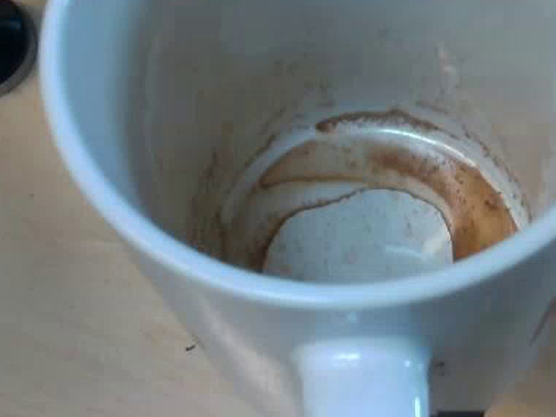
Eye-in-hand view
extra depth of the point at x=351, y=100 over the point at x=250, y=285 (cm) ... 7.6
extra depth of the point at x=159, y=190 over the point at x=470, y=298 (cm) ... 4.4
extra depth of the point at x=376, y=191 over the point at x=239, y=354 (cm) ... 5.4
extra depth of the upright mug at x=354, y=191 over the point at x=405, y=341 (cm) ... 7.3
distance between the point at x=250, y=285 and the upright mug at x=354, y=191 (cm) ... 8.4
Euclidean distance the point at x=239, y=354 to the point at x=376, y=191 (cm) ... 6.4
